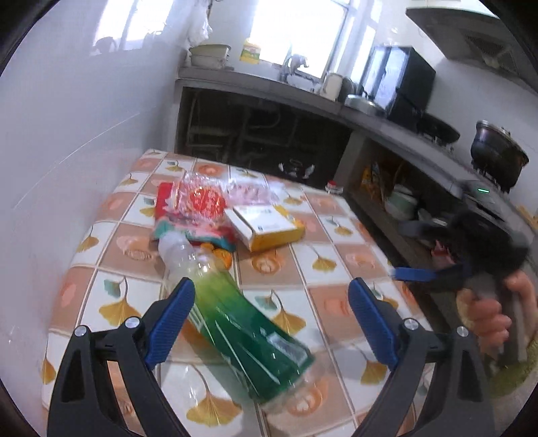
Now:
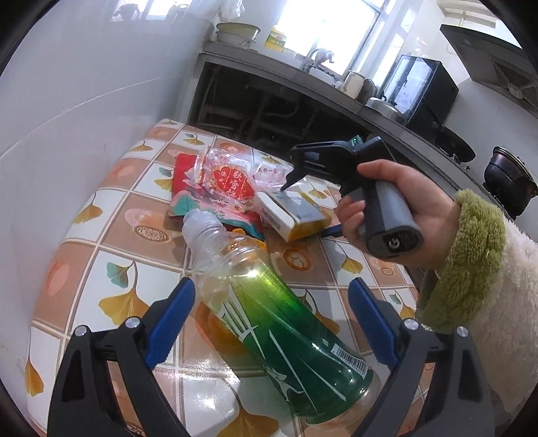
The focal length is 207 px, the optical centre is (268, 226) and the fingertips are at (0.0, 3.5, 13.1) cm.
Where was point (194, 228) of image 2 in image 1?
[165, 247]
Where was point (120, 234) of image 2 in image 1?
[113, 257]
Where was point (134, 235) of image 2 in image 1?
[124, 257]
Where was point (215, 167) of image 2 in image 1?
[190, 191]
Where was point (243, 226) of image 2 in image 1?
[213, 240]
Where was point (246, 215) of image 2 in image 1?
[219, 231]
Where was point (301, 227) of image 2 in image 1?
[263, 237]
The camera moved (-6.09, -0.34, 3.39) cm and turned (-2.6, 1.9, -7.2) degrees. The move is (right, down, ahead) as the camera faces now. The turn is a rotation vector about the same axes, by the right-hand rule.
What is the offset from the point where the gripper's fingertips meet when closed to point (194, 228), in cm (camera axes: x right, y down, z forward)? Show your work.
Same point in image 1: (165, 247)
Lens distortion: too large to triangulate
Estimated depth ≈ 18.7 cm
Right of the camera ≈ -7.1 cm
Down from the camera ≈ 0.2 cm
From the fingertips = (right, down, depth) - fingertips = (-7.1, 0.2, 18.7) - (0.0, 3.5, 13.1) = (-7.1, -3.3, 5.6) cm
Between the fingers? no
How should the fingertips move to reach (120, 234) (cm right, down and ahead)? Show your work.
Same point in image 1: (113, 257)
Lens distortion: too large to triangulate
Estimated depth ≈ 18.2 cm
Right of the camera ≈ -16.0 cm
Down from the camera ≈ 0.9 cm
From the fingertips = (right, down, depth) - fingertips = (-16.0, 0.9, 18.2) - (0.0, 3.5, 13.1) = (-16.0, -2.6, 5.1) cm
Between the fingers? no
